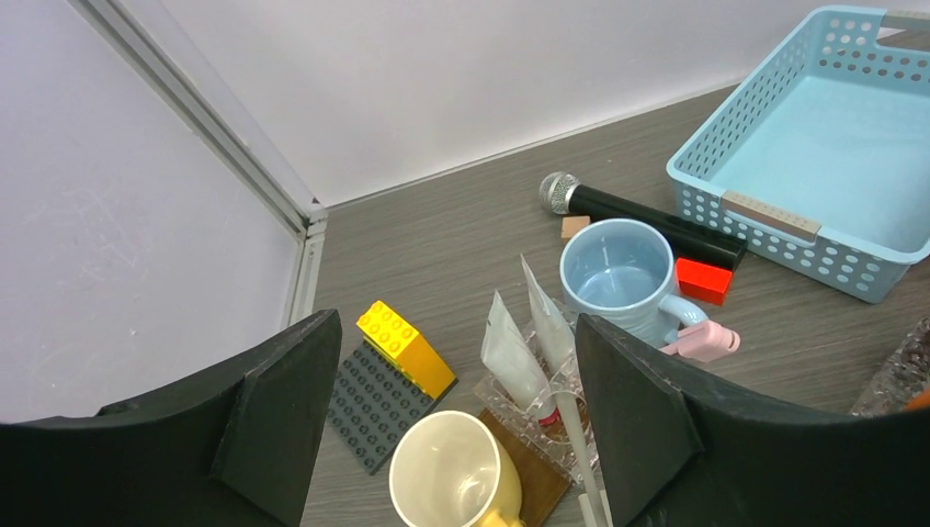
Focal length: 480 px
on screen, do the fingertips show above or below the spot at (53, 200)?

below

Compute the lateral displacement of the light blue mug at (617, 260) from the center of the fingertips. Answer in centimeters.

14.9 cm right

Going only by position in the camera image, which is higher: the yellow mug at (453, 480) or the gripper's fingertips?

the gripper's fingertips

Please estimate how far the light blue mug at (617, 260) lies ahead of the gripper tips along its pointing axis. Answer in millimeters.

210 mm

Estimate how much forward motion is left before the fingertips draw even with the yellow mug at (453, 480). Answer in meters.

0.034 m

